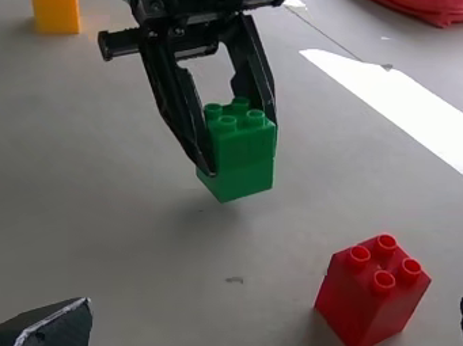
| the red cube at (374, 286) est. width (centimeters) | 4.5 |
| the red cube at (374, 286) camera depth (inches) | 8.0 |
